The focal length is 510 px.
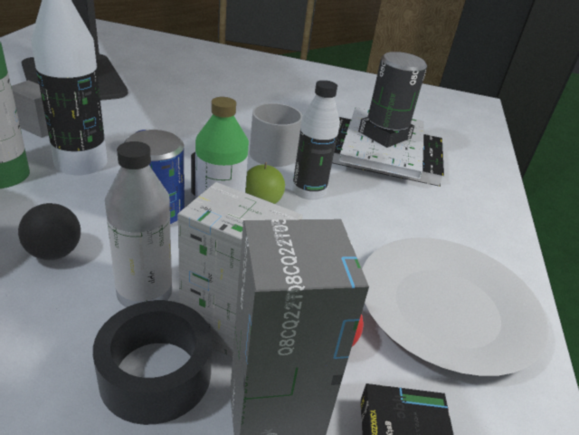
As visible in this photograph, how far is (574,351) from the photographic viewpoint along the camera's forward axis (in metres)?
1.82

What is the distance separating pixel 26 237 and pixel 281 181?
32.8 centimetres

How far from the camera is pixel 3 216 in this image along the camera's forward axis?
0.66 meters

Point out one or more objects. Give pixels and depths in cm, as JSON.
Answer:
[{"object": "can", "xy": [396, 91], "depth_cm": 80.1}, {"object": "mug", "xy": [275, 137], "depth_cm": 79.8}, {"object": "box", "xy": [293, 324], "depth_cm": 33.3}, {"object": "bottle", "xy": [221, 149], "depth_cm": 61.1}]

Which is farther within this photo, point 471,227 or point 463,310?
point 471,227

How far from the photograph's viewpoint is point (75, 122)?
699 mm

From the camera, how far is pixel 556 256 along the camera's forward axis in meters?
2.26

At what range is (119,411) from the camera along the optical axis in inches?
17.61

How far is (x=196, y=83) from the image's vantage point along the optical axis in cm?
106.2

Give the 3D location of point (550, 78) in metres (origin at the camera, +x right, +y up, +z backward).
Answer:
(1.086, 0.578, -2.105)

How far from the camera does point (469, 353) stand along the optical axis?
0.55 m

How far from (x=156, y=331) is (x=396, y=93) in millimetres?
524

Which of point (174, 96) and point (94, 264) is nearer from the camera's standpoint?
point (94, 264)

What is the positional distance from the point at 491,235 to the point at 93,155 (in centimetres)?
59.8

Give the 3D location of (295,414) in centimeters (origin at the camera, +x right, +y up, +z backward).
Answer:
(0.5, -15.5, -40.0)

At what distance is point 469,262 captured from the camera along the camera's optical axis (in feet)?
2.20

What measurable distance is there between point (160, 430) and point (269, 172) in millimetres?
371

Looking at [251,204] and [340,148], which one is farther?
[340,148]
